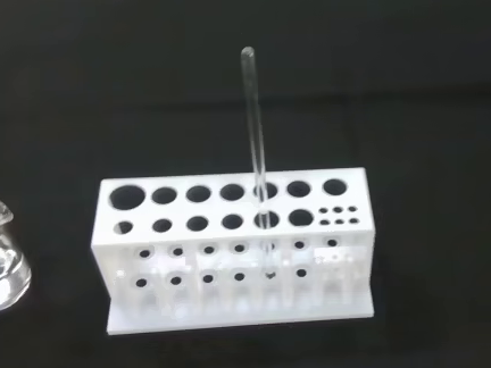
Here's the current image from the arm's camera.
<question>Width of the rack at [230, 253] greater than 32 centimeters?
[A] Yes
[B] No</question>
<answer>B</answer>
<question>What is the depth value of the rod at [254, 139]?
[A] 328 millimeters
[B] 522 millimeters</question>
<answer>B</answer>
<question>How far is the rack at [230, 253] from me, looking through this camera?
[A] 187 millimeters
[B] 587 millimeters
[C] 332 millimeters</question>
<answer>B</answer>
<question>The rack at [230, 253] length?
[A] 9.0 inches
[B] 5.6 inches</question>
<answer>A</answer>
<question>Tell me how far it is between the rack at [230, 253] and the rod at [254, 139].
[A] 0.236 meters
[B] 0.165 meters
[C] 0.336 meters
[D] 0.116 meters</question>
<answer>D</answer>
